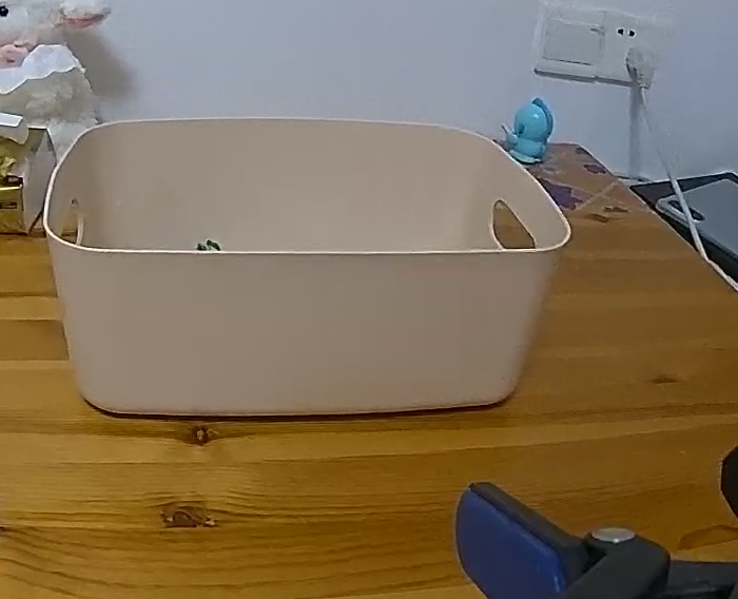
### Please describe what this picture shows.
A beige plastic bin with handle holes sits on a wooden table against a pale wall, with a small blue figurine behind it and part of a gripper in the lower right.

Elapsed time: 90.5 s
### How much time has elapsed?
90.5 s

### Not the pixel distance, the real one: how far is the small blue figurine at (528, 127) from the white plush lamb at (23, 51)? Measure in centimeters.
The segment joining the small blue figurine at (528, 127) and the white plush lamb at (23, 51) has a length of 54.6 cm.

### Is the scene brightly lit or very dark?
Brightly lit

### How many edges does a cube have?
12 edges

